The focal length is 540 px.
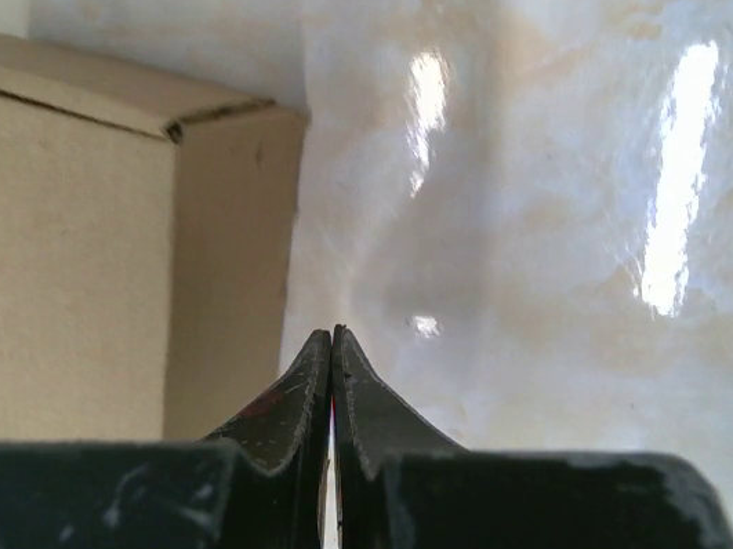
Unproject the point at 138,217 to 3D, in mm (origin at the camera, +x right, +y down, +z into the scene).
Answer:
(-50, -12, 115)

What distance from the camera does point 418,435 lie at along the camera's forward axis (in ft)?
0.263

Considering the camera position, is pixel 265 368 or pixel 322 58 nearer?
pixel 322 58

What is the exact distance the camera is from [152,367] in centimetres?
13.1

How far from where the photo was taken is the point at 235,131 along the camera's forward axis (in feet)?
0.406

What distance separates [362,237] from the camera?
0.160 metres

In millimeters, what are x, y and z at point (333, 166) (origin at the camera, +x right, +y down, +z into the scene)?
(-10, -31, 155)

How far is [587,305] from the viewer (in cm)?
15.0

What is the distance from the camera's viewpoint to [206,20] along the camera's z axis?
14.9 centimetres

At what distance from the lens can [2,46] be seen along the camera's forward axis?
140 millimetres

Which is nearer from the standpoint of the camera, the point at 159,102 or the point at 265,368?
the point at 159,102

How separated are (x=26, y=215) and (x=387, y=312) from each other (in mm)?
100

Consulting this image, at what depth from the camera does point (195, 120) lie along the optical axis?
0.365ft

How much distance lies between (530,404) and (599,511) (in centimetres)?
14.1

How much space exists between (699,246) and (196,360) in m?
0.131

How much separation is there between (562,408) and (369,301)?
0.216ft

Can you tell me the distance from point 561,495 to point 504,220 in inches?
4.76

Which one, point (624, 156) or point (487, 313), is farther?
point (487, 313)

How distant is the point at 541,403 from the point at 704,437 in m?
0.044

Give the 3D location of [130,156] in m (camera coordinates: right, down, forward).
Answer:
(-0.049, -0.025, 0.110)

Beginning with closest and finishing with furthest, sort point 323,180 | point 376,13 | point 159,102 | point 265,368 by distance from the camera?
point 159,102 < point 376,13 < point 323,180 < point 265,368

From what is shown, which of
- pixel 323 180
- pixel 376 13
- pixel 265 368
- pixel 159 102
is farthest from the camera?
pixel 265 368

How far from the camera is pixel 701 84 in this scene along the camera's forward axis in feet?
0.407
